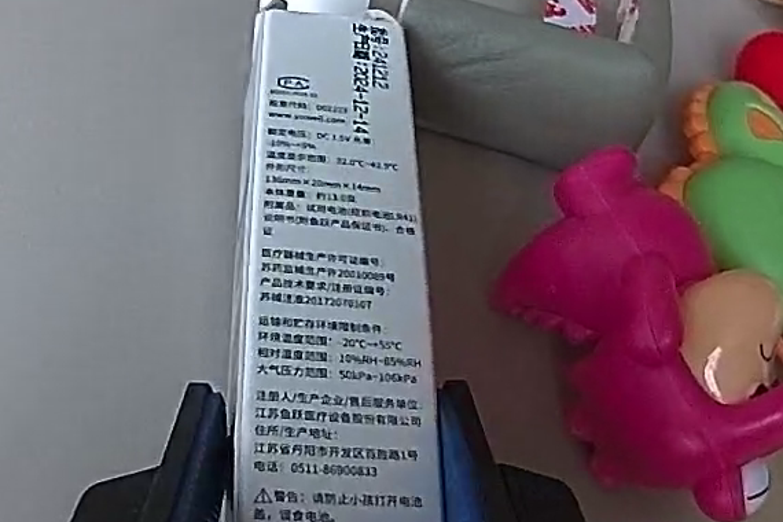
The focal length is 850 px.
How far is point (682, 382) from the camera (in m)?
0.122
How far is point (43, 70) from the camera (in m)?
0.176
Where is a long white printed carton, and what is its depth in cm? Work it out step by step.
Pixel: (338, 447)
Edge pixels: (235, 430), (437, 430)
Size in pixels = 437 - 235 = 202 px
Real size: about 2.6 cm
Depth = focal length * real size / size in pixels = 850 * 2.6 / 202 = 10.9 cm
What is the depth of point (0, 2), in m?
0.187
